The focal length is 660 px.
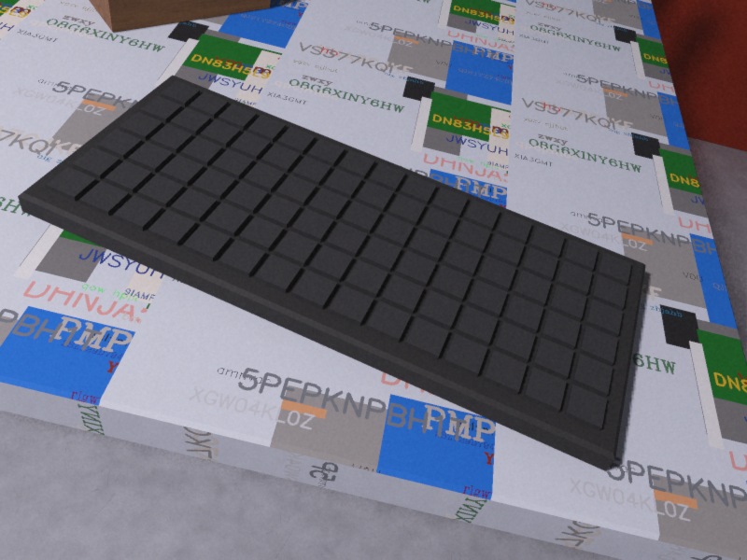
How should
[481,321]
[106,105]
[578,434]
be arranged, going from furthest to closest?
[106,105]
[481,321]
[578,434]

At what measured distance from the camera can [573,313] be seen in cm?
32.5

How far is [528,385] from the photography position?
0.29 m

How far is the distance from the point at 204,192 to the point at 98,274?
0.07 m

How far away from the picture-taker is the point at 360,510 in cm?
118.4

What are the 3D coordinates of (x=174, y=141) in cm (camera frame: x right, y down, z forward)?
(-10.8, -7.5, 35.7)

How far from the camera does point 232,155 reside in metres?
0.36

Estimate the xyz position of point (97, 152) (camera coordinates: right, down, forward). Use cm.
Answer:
(-14.3, -6.6, 34.1)

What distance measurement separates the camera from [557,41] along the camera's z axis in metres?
0.55

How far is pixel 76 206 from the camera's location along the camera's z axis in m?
0.32

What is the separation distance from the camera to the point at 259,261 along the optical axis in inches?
12.32

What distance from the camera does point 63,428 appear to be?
118.7 centimetres

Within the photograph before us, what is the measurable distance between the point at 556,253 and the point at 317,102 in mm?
188

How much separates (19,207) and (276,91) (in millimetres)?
177

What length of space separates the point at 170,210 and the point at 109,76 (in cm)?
14.2

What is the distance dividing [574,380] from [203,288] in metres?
0.18

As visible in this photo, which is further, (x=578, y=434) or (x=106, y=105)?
(x=106, y=105)

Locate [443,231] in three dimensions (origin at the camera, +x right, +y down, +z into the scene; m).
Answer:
(0.037, -0.026, 0.348)

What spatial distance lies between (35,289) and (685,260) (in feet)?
1.16

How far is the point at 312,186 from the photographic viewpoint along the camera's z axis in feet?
1.16

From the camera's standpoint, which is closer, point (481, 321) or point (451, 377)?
point (451, 377)

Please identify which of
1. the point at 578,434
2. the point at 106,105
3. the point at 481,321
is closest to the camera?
the point at 578,434
